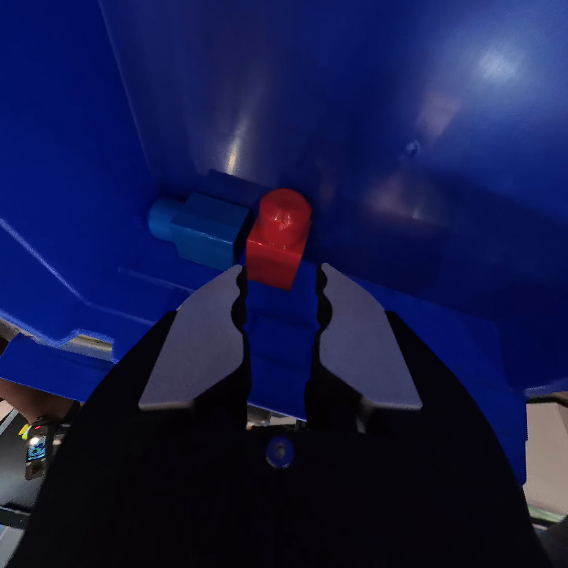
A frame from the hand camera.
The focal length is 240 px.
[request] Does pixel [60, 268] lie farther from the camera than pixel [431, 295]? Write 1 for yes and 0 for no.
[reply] 0
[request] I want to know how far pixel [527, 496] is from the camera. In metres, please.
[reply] 1.470 meters
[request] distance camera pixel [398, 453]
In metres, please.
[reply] 0.048 meters
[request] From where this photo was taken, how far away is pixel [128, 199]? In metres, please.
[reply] 0.137 meters
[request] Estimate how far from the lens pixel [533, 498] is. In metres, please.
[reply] 1.448 meters
